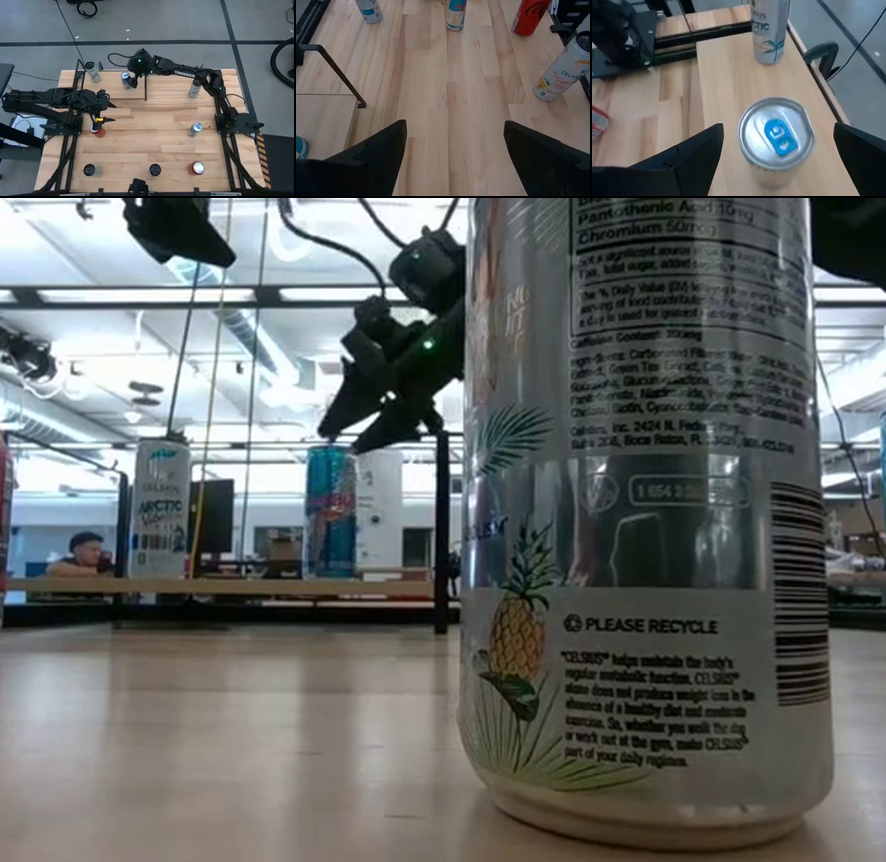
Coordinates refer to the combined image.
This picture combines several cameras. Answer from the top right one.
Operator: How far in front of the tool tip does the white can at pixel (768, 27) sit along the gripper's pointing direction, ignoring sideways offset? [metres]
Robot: 0.186 metres along the approach axis.
